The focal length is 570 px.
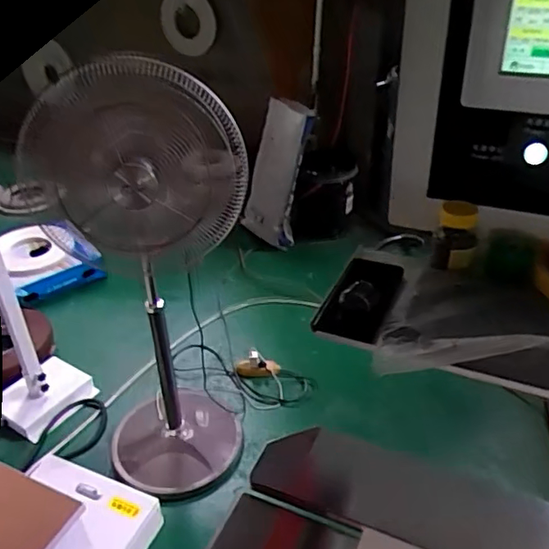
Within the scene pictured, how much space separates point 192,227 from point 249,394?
2.677ft

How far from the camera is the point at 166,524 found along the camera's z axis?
1.588 m

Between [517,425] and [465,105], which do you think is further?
[517,425]

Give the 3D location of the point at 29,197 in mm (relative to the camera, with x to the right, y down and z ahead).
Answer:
(-1133, -357, 2610)

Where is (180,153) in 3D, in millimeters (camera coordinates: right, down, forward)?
(-192, -247, 1158)

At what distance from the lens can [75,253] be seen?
7.569 feet

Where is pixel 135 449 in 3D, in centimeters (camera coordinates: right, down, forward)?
(-42.5, 53.5, 173.0)

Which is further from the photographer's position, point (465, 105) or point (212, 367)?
point (212, 367)

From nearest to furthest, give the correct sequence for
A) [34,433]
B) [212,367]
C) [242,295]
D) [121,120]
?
[121,120], [34,433], [212,367], [242,295]

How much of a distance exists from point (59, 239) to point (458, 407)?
1.686 metres

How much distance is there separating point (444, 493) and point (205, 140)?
0.762 meters

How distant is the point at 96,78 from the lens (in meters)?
1.182

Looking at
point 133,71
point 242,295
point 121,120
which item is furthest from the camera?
point 242,295

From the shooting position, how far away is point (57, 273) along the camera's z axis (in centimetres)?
227.6

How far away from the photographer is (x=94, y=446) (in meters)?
1.700

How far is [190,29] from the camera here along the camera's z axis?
2.281 metres

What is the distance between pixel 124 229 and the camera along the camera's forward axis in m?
1.291

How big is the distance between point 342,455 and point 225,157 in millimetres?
627

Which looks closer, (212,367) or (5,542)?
(5,542)

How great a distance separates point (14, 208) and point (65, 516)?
2.059 m

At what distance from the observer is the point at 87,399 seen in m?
1.903

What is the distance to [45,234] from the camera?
2.397m

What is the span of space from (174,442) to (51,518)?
0.883 meters
